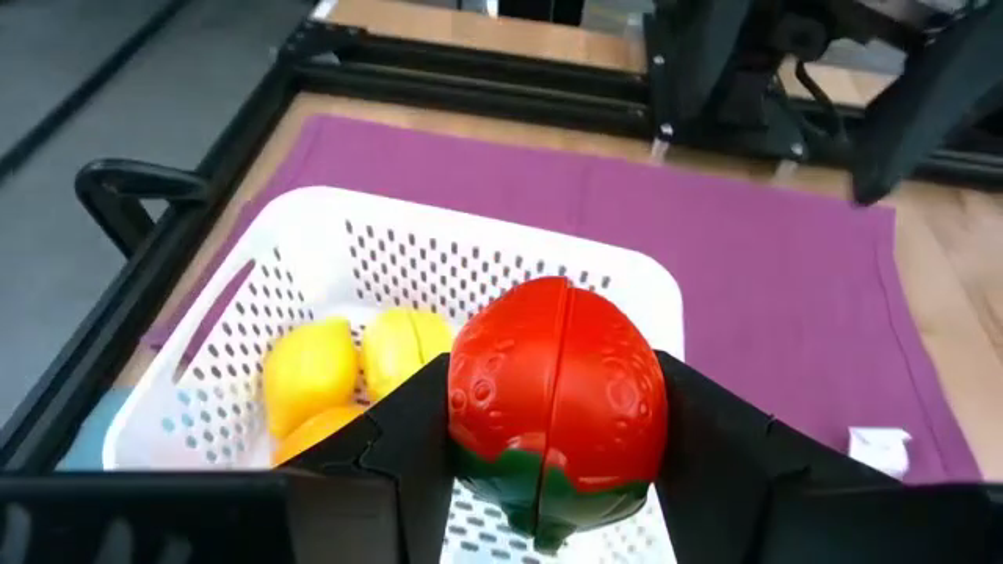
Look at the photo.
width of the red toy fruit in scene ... 0.037 meters
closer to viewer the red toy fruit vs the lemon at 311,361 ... the red toy fruit
